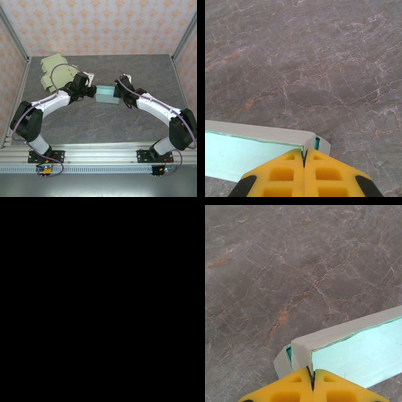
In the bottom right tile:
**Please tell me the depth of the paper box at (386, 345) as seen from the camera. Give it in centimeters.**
12.4 cm.

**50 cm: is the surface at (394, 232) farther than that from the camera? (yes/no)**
No.

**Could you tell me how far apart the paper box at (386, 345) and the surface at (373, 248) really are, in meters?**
0.225 m.

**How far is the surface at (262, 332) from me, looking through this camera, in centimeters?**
21.3 cm.

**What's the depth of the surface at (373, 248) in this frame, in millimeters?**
307 mm.

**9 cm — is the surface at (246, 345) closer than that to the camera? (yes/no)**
No.

